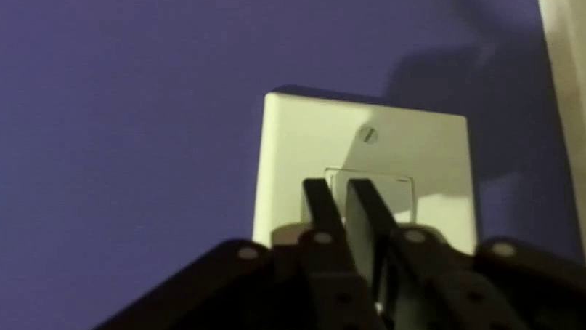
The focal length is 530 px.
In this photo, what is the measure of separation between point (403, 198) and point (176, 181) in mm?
84

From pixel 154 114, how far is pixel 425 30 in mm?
121

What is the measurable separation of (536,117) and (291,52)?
0.105 metres

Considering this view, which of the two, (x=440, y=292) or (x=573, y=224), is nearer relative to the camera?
(x=440, y=292)

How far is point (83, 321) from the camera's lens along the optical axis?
17.0cm

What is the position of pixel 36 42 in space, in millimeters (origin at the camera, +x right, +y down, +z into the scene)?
(-99, -48, 198)

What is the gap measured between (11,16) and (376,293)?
17.1cm

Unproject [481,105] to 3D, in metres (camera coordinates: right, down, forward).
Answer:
(0.077, -0.025, 0.228)

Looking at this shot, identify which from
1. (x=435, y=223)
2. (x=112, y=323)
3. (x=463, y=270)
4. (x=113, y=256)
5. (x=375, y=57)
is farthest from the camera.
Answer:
(x=375, y=57)

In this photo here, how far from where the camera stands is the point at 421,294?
0.111 meters

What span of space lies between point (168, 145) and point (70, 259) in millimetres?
53

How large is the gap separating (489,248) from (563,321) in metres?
0.020

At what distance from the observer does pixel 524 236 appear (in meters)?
0.213

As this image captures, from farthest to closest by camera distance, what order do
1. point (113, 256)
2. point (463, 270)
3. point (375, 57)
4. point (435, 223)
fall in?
1. point (375, 57)
2. point (435, 223)
3. point (113, 256)
4. point (463, 270)

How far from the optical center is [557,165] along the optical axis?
0.741 ft

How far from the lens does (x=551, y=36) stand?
242 mm

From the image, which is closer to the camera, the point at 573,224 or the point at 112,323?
the point at 112,323

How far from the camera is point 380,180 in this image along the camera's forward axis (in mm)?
205

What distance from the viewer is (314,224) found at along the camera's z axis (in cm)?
13.9

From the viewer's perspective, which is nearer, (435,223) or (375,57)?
(435,223)

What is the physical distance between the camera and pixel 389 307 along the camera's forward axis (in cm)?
13.5

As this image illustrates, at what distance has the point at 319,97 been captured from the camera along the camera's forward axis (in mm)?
214

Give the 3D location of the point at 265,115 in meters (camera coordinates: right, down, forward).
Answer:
(-0.011, -0.019, 0.205)
